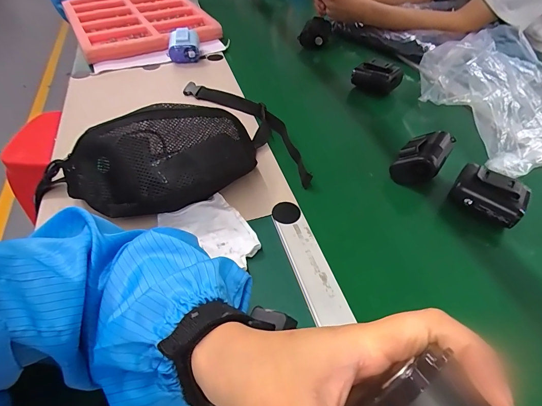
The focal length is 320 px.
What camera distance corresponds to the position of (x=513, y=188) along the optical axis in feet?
1.314

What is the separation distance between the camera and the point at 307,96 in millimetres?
1006

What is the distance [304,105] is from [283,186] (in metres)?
0.642

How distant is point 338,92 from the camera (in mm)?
963

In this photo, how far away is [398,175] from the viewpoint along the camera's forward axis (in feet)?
1.552

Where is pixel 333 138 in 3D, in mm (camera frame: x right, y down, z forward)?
(209, -217, 1074)

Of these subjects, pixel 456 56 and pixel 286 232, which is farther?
pixel 456 56

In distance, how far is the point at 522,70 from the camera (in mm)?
647

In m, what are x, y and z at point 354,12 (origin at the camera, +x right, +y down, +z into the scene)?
(0.223, -0.508, 0.853)

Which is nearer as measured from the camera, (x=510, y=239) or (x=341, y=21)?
(x=510, y=239)

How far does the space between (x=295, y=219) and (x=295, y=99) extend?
0.689 m

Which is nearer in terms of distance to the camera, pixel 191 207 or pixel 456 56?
pixel 191 207

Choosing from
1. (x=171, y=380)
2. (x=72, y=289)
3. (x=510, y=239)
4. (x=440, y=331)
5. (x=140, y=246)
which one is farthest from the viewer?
(x=510, y=239)

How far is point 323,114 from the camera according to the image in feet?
3.398

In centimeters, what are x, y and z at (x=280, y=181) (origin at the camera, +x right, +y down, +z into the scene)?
(1.5, -3.2, 47.9)

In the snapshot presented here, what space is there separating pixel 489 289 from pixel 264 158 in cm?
36.1

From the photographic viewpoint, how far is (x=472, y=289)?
1.397 ft

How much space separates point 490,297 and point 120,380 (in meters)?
0.435

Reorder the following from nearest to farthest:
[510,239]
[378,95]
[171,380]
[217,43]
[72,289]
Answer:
[171,380] → [72,289] → [510,239] → [378,95] → [217,43]

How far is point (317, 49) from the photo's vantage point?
2.835ft

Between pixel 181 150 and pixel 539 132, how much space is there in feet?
1.920

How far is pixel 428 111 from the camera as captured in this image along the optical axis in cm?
66.6

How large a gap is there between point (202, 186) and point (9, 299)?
230 millimetres
